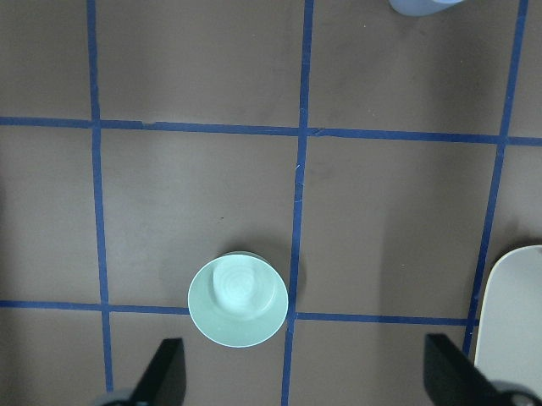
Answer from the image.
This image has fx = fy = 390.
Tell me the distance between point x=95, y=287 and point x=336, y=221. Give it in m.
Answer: Approx. 0.326 m.
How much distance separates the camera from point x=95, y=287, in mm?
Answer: Approx. 513 mm.
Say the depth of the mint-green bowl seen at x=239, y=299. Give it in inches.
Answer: Approx. 20.2 in.
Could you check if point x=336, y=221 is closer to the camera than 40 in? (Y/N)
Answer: Y.
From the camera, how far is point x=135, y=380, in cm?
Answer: Approx. 54.3 cm.
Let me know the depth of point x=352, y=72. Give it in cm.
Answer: Approx. 44.8 cm.
